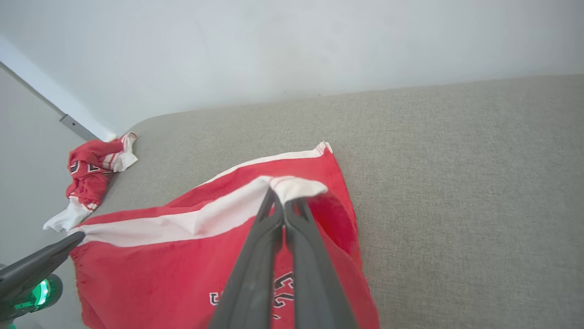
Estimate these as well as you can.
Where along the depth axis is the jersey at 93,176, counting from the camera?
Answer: Approximately 42.6cm.
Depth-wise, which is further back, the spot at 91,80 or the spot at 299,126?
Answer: The spot at 91,80.
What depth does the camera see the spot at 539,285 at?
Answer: Approximately 16.1cm.
